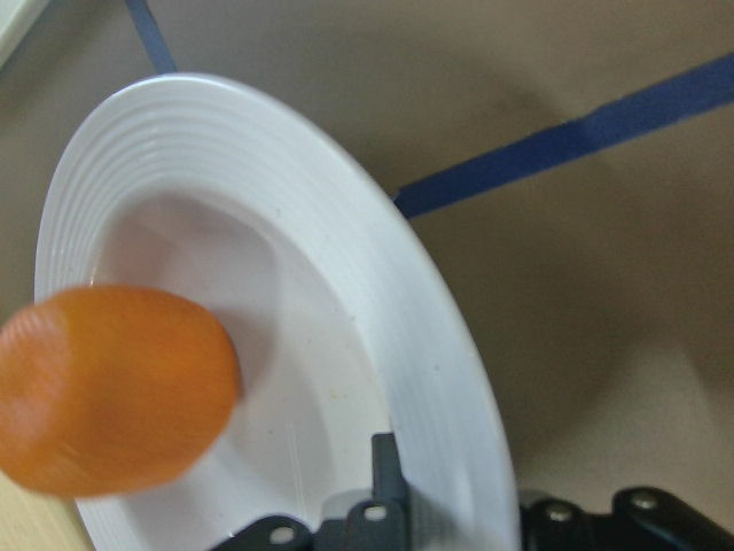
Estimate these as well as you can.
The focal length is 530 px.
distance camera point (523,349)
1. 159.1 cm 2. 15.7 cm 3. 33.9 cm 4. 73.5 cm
2
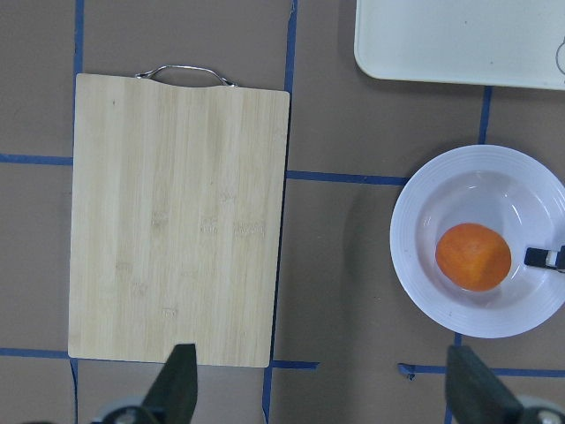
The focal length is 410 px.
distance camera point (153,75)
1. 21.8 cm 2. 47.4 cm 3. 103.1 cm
2
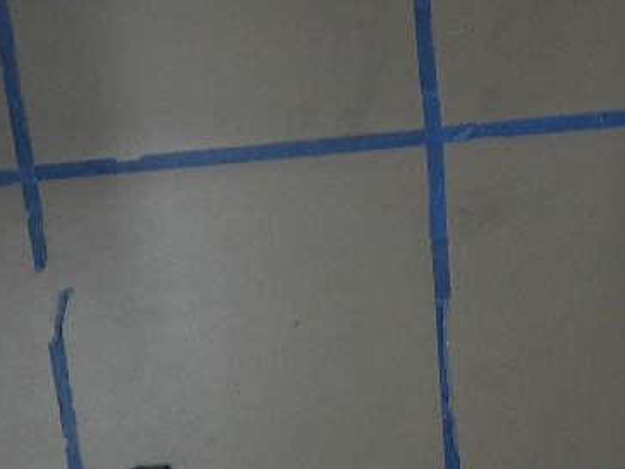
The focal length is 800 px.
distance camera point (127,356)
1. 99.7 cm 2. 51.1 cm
2
